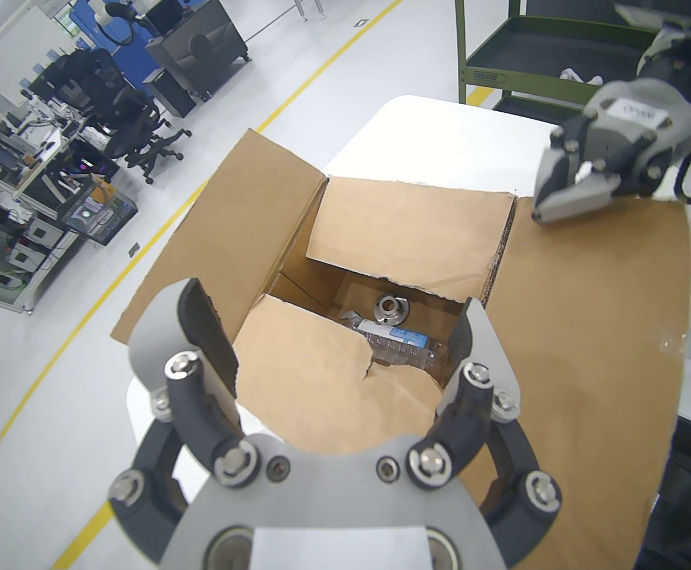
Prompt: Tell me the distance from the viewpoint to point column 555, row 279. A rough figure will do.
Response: Around 194 millimeters.

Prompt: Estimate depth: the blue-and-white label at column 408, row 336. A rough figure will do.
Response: Around 329 millimeters.

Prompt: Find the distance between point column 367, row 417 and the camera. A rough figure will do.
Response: Around 219 millimeters.

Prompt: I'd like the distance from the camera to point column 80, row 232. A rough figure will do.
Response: Around 2132 millimeters.

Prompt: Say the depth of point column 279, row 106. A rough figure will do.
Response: Around 2138 millimeters.

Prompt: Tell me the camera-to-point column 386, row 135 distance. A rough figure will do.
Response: Around 587 millimeters.

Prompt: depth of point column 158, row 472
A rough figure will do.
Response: Around 68 millimeters.

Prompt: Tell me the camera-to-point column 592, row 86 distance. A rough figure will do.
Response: Around 608 millimeters.

